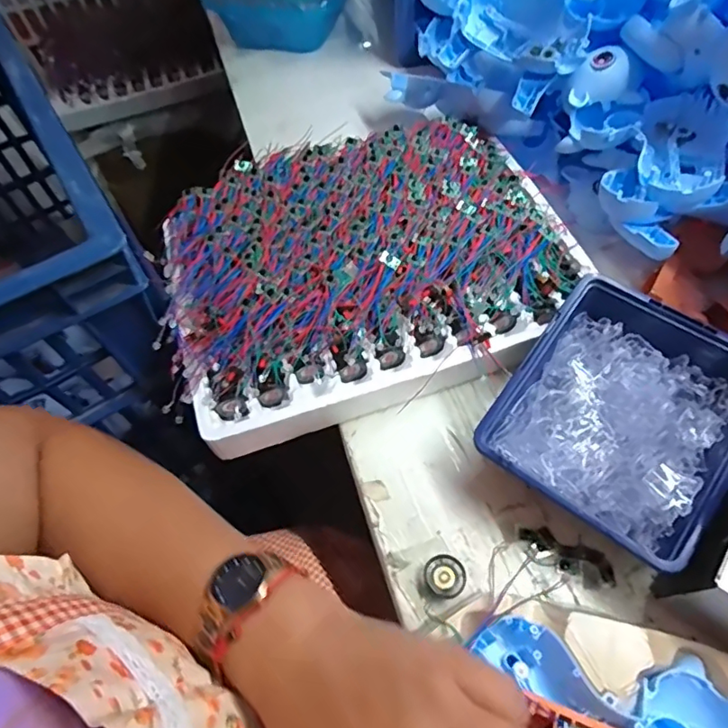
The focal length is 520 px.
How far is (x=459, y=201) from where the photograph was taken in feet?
1.560

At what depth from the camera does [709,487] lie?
1.071 feet

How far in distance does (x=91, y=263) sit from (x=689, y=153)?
0.479 metres

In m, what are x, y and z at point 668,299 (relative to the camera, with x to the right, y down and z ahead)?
(0.252, -0.053, 0.432)

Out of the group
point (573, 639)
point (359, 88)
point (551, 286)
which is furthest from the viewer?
point (359, 88)

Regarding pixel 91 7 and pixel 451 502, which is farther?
pixel 91 7

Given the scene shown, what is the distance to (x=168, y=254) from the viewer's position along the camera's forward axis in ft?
1.558

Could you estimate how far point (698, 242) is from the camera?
46.7 centimetres

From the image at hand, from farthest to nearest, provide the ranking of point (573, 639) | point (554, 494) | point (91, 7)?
point (91, 7) → point (554, 494) → point (573, 639)

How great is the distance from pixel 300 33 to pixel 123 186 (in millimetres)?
571

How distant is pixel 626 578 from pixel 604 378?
5.44 inches

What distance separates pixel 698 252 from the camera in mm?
463

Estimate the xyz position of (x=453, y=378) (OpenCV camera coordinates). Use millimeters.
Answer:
(72, 12, 422)

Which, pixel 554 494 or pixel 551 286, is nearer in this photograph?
pixel 554 494

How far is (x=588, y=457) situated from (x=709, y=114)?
309 mm

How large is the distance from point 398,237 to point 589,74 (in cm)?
21.9

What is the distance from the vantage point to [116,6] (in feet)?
3.321

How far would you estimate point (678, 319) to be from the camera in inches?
14.56

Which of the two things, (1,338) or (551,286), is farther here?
(551,286)

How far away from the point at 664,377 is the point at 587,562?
14.1 centimetres

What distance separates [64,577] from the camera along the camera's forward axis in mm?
249

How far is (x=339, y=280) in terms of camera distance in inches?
17.12

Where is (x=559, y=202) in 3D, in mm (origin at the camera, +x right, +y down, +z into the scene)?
(202, -166, 538)
